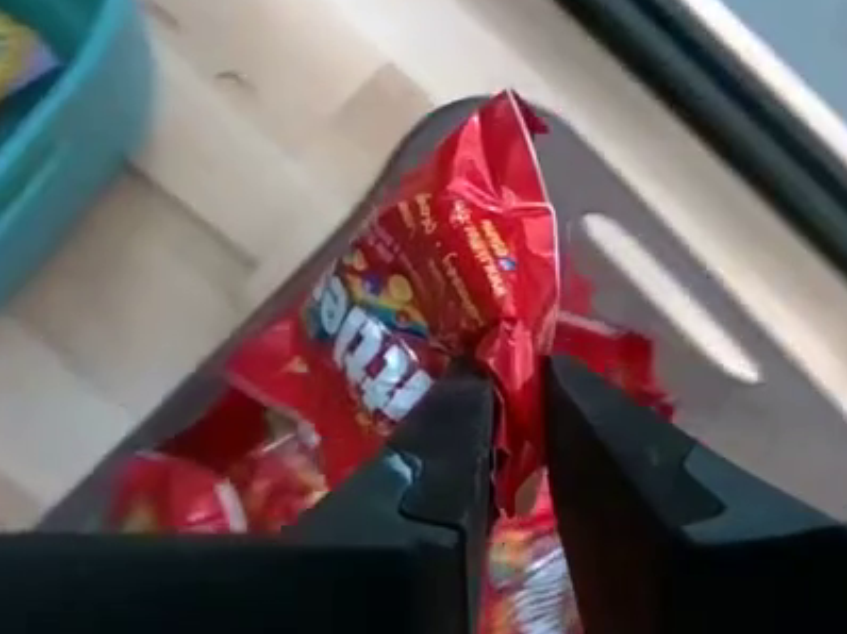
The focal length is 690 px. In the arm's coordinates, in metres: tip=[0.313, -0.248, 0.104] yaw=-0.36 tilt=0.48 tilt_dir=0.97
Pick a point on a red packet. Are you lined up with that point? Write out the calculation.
Red packet: at (437, 292)
Where the gripper would land: (456, 370)
Offset right in the picture ≈ -0.015 m
Offset up in the picture ≈ 0.016 m
Picture right, in the arm's axes = (cos(yaw), sin(yaw)) = (cos(-0.36), sin(-0.36)) = (0.936, -0.352)
Picture up, in the arm's axes = (-sin(yaw), cos(yaw)) = (0.352, 0.936)
Move = offset right · picture right + offset up · picture up = -0.015 · (0.936, -0.352) + 0.016 · (0.352, 0.936) = (-0.008, 0.020) m
Target = tip + move = (0.313, -0.248) + (-0.008, 0.020) = (0.305, -0.228) m
Distance to move = √((-0.008)² + 0.020²) = 0.022 m
Lined up (within 0.02 m)? 0.022 ≥ 0.02, so no
